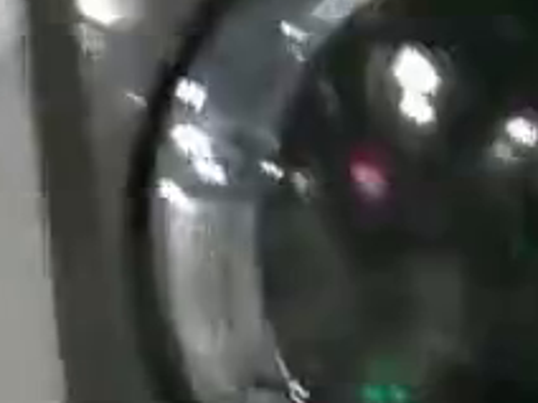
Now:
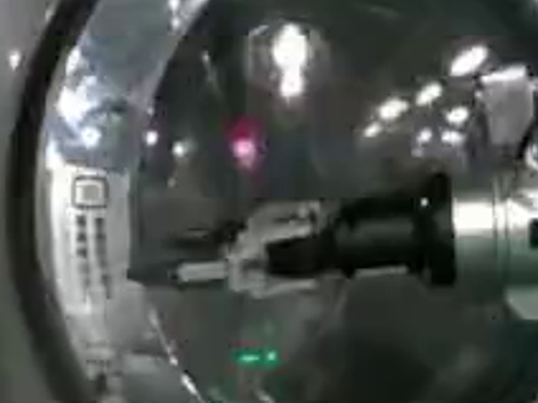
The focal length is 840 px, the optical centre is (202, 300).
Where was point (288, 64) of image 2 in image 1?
[414, 88]
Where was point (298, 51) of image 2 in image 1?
[426, 75]
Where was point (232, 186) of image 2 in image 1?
[357, 216]
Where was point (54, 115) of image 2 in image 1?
[174, 151]
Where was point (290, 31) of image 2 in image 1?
[415, 54]
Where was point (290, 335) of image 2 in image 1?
[422, 372]
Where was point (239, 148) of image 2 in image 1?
[366, 177]
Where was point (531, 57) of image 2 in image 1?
out of view
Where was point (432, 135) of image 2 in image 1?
out of view
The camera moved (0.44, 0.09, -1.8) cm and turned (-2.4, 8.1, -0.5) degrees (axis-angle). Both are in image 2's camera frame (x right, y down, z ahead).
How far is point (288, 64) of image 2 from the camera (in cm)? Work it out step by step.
Same point in image 1: (414, 88)
Lens distortion: small
With the camera's turn undone = (414, 88) rotated by (2.4, -8.1, 0.5) degrees = (295, 57)
Parallax in x = 295 - 288 = 7 px, too small to triangulate
Depth by eye: about 62.4 cm
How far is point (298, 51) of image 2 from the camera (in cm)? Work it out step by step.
Same point in image 1: (426, 75)
Lens distortion: small
With the camera's turn undone = (426, 75) rotated by (2.4, -8.1, 0.5) degrees = (307, 45)
Parallax in x = 307 - 298 = 9 px, too small to triangulate
Depth by eye: about 62.5 cm
